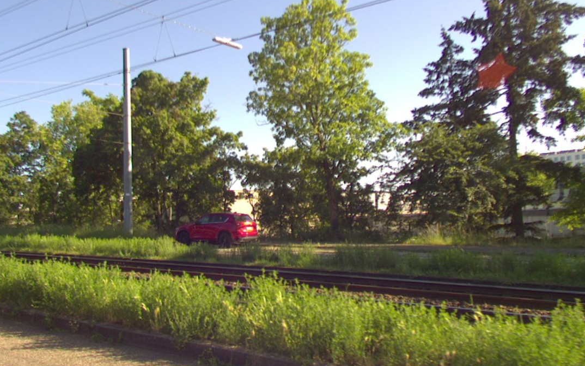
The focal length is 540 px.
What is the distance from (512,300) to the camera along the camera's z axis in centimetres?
906

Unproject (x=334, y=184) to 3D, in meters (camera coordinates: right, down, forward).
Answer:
(2.21, 0.06, 30.03)

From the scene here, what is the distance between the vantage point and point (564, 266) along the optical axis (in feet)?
37.5

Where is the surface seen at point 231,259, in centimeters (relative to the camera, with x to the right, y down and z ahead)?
(-176, 215, 1555)

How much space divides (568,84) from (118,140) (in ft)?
91.9

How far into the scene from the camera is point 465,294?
9473mm

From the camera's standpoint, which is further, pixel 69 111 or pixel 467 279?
pixel 69 111

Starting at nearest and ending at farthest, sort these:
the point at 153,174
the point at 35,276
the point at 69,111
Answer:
the point at 35,276 < the point at 153,174 < the point at 69,111

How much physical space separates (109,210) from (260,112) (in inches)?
716

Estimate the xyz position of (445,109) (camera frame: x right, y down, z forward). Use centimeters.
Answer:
(1020, -477, 3804)

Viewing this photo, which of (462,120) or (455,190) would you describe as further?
(462,120)

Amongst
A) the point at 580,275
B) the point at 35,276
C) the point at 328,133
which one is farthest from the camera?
the point at 328,133

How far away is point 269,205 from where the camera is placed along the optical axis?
35529 mm

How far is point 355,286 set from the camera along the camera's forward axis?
34.8ft

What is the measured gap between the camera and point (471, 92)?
36.9 m

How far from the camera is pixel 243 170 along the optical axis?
3514cm

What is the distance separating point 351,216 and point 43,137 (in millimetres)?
41039

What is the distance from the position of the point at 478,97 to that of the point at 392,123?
846 cm

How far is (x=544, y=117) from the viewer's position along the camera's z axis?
3730 cm

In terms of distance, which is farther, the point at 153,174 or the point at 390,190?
the point at 153,174

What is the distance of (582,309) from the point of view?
793 cm

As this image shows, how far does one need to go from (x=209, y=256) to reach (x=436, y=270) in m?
7.01

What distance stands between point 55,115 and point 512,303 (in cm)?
6326
